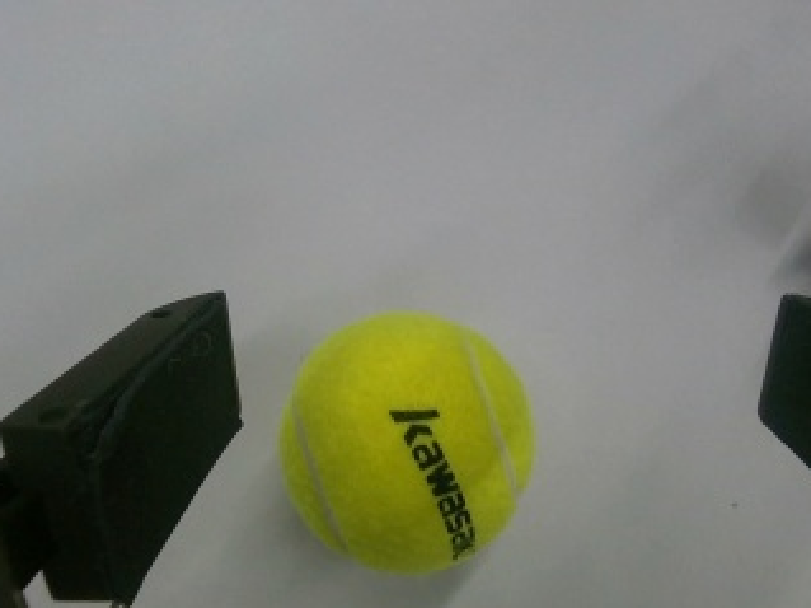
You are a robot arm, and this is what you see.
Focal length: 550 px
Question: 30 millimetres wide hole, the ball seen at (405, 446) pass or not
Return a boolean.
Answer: false

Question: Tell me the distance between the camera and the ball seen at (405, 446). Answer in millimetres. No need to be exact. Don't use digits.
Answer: one hundred sixteen millimetres

